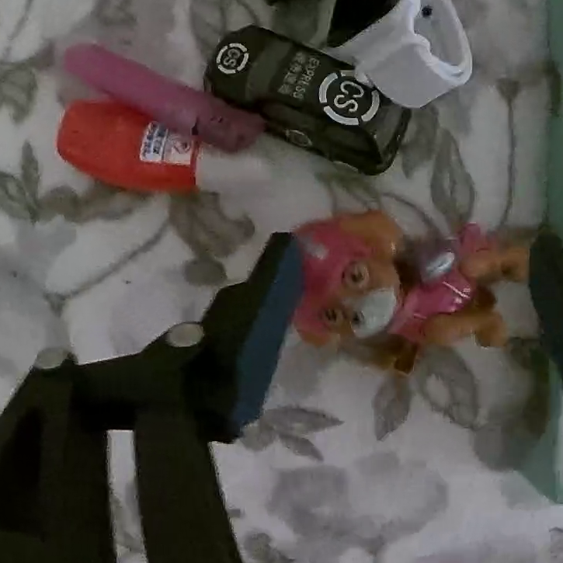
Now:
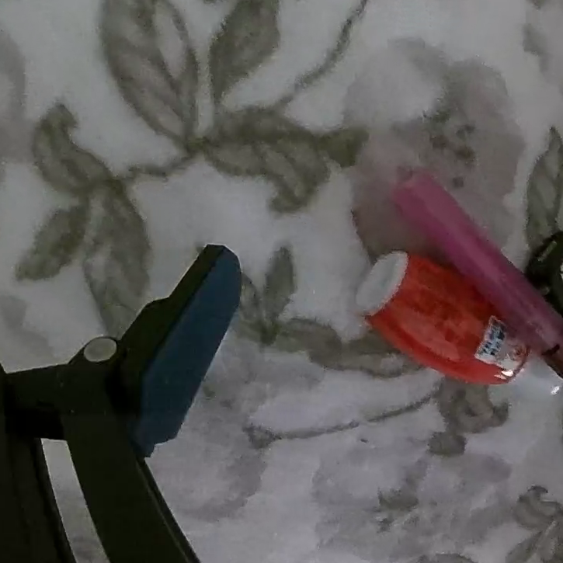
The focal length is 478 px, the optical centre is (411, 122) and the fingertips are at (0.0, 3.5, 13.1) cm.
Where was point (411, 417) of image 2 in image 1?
[158, 249]
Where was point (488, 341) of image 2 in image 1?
[147, 142]
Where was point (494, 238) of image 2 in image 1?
[161, 67]
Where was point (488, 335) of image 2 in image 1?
[146, 137]
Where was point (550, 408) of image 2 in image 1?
[297, 211]
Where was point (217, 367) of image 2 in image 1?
[11, 250]
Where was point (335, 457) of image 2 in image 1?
[114, 305]
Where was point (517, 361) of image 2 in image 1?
[187, 153]
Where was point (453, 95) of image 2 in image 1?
out of view
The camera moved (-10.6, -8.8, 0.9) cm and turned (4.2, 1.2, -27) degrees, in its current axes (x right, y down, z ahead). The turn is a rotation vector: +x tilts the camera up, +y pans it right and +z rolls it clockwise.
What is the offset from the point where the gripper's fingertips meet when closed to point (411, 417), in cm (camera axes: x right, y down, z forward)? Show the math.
Match in image 1: (158, 249)
Lens distortion: too large to triangulate
Depth by eye ≈ 13.5 cm
Right of the camera ≈ 0.0 cm
Down from the camera ≈ 9.7 cm
From the fingertips = (right, down, depth) - fingertips = (0.0, 9.7, 13.5) - (0.0, 3.5, 13.1) = (0.0, 6.2, 0.4) cm
Between the fingers? no
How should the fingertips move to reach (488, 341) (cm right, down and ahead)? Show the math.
Match in image 1: (147, 142)
Lens distortion: too large to triangulate
Depth by eye ≈ 12.8 cm
Right of the camera ≈ 2.2 cm
Down from the camera ≈ 6.4 cm
From the fingertips = (right, down, depth) - fingertips = (2.2, 6.4, 12.8) - (0.0, 3.5, 13.1) = (2.2, 2.9, -0.3) cm
Between the fingers? no
